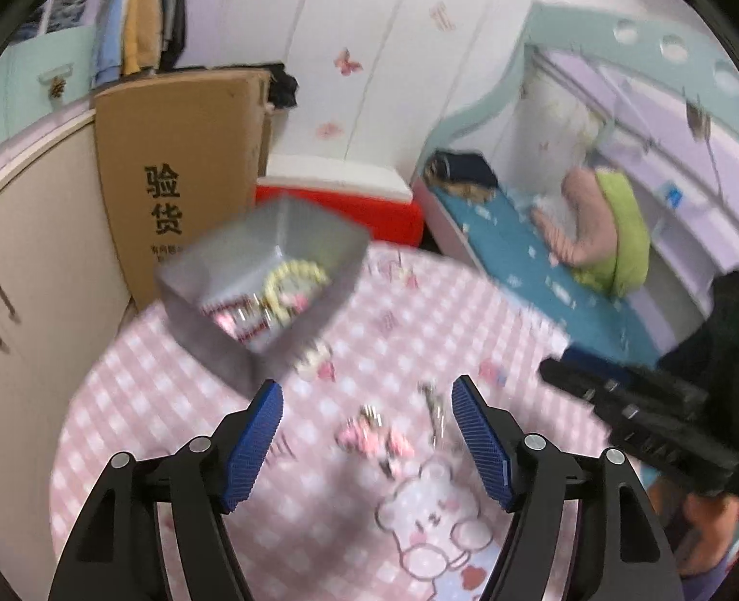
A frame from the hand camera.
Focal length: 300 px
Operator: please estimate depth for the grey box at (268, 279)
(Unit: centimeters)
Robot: The depth is 25.2 centimeters.
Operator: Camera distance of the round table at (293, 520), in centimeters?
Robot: It's about 13.7 centimeters away.
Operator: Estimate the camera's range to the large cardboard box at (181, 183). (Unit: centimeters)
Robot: About 61.4 centimeters from the camera.
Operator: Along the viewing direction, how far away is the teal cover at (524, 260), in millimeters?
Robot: That's 1087 millimeters.
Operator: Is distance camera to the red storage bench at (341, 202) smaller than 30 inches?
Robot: nope
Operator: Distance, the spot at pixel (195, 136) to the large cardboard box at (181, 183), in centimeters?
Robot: That's roughly 13.7 centimeters.
